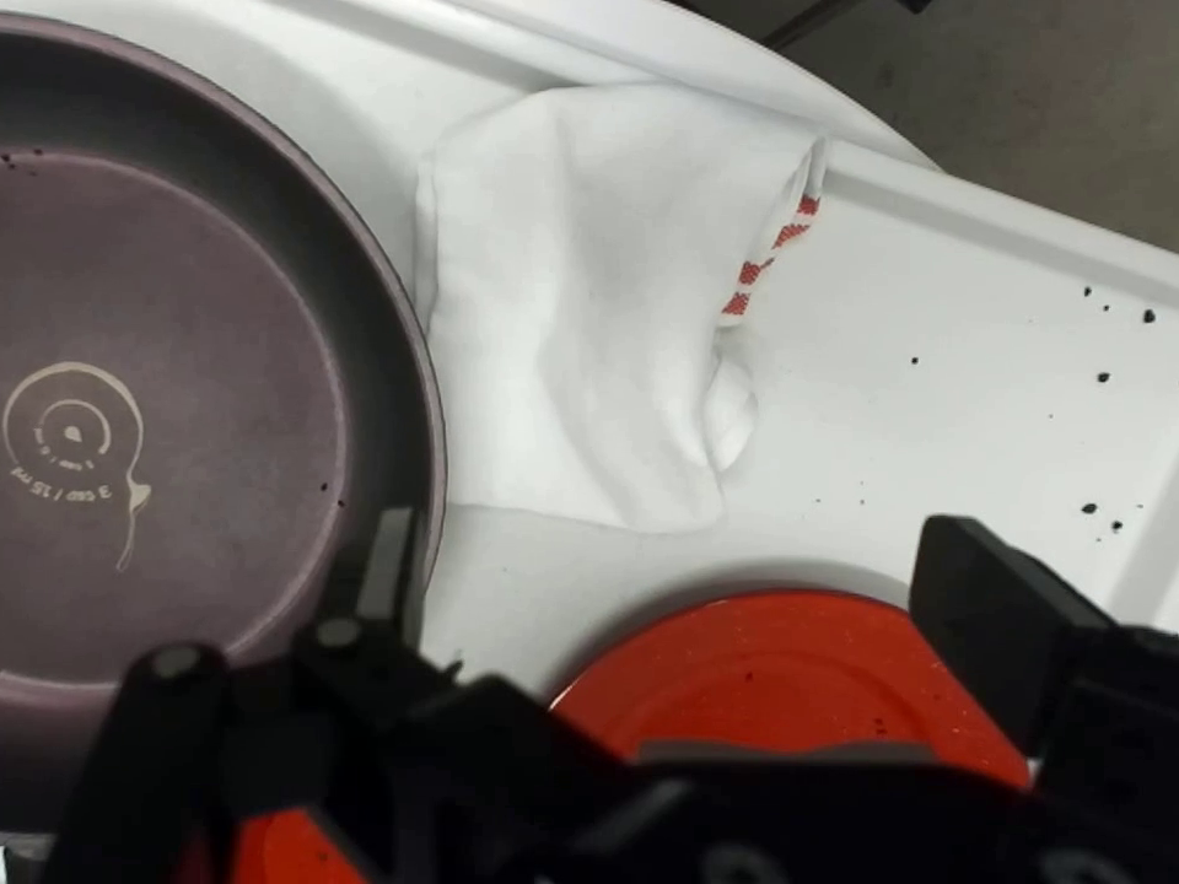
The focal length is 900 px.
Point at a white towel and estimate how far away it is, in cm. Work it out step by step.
Position in the image: (618, 198)
Edges: (569, 517), (634, 85)
Apparent size = sqrt((634 - 569)^2 + (517 - 85)^2) = 437 px
Physical size ≈ 18.3 cm
Depth = focal length * physical size / apparent size = 900 * 18.3 / 437 = 37.7 cm
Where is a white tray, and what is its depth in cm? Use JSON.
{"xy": [940, 274], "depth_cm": 39.4}
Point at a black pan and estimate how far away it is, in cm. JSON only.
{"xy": [77, 409], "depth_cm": 38.2}
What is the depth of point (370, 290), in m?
0.34
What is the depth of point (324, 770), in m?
0.12
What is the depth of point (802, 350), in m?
0.40
